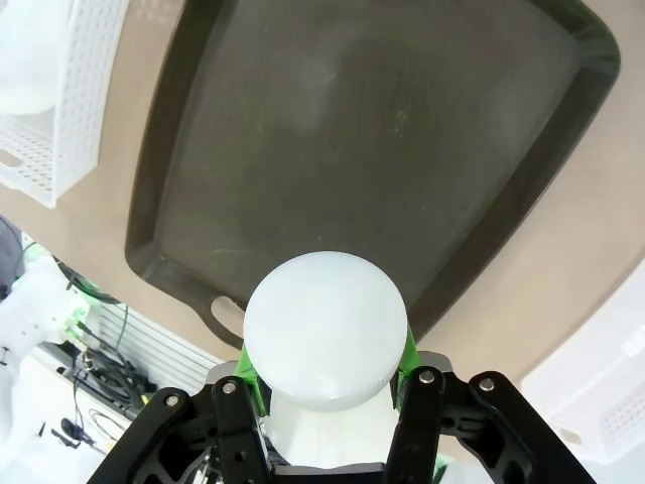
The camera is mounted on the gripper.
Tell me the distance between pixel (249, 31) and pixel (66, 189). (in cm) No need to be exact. 21
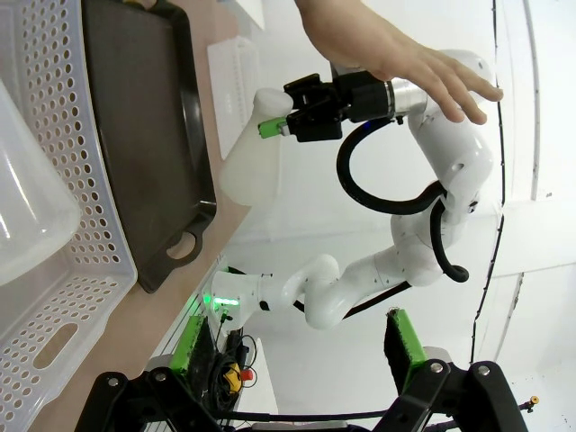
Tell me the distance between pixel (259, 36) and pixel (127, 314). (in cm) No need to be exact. 153
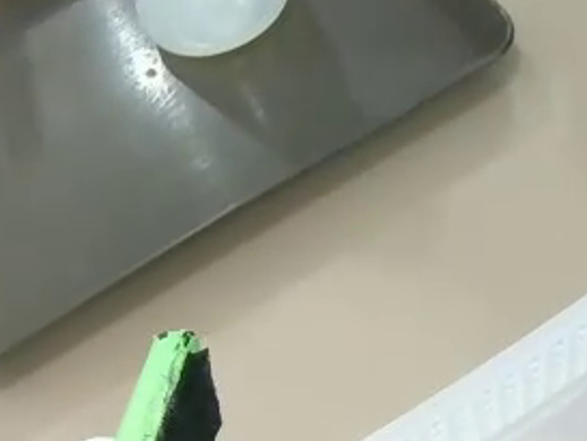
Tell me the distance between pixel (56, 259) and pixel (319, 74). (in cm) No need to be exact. 19
